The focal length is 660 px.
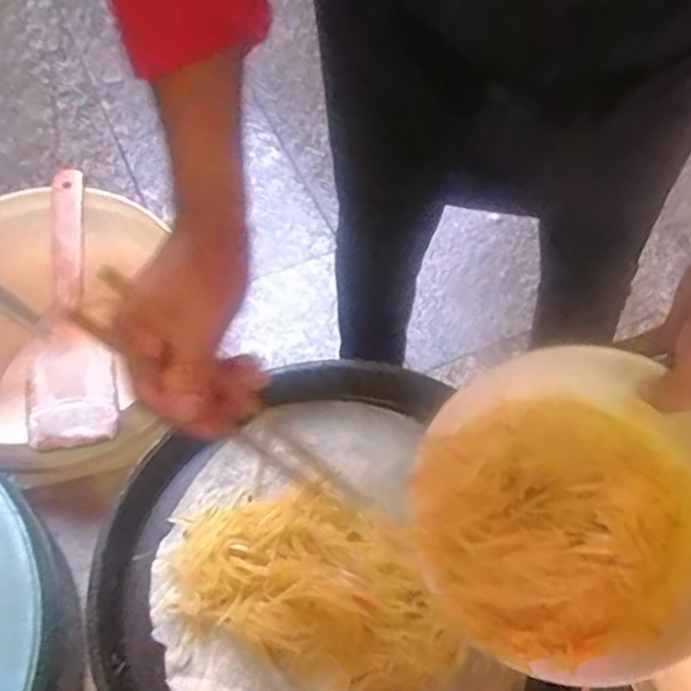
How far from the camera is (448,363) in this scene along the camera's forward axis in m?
1.147

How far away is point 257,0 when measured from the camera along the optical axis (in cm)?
36.0

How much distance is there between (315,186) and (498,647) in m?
1.089

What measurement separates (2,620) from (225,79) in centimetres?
34.7

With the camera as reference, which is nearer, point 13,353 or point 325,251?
point 13,353

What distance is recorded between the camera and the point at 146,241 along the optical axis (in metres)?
0.698

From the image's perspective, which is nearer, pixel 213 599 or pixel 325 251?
pixel 213 599

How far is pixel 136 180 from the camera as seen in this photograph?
1352 mm

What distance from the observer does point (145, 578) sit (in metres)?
0.485

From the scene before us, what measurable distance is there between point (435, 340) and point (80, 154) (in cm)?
80.2

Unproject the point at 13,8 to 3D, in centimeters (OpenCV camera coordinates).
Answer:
(-76.3, -76.5, 165.3)

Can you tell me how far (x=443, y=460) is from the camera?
43.6 cm

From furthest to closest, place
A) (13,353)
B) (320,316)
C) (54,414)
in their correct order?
(320,316)
(13,353)
(54,414)

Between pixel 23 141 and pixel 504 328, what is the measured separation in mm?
1025

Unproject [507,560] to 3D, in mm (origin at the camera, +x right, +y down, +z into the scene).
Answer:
(103, 138, 407)

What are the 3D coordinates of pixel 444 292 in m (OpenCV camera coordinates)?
(0.180, -0.090, 1.219)

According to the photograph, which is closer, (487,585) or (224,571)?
(487,585)

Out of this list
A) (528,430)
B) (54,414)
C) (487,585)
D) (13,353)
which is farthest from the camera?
(13,353)

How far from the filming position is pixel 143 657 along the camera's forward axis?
0.457m

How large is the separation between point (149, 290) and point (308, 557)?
9.40 inches

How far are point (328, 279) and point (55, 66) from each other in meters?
0.815

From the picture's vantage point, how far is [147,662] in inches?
17.95

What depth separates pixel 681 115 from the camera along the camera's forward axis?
1.842ft
